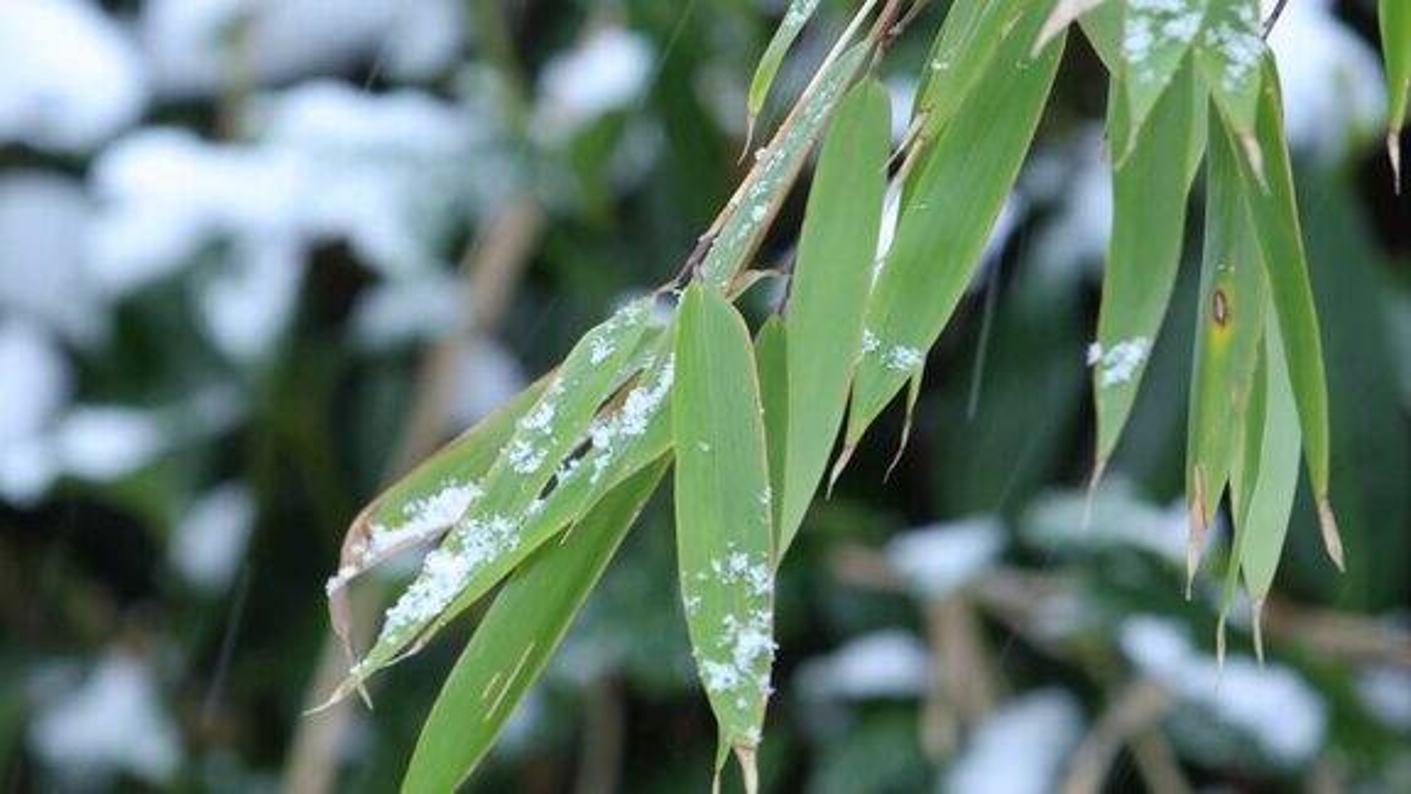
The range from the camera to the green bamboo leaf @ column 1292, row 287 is ninety-one centimetres.
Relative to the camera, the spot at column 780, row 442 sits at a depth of ninety-four centimetres.
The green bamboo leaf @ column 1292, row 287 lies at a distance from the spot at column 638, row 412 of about sixteen centimetres.
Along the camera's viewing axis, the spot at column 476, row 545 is ninety-two centimetres out.
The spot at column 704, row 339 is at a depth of ninety-one centimetres.
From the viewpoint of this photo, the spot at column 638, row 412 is ninety-three centimetres away.
